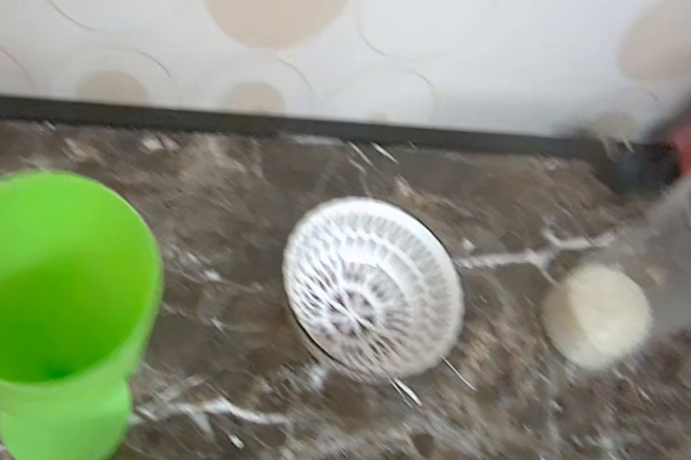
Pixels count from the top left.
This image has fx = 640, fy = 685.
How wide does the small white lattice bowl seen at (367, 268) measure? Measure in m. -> 0.115 metres.
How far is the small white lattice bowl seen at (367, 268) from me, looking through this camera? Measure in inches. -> 17.2 inches.
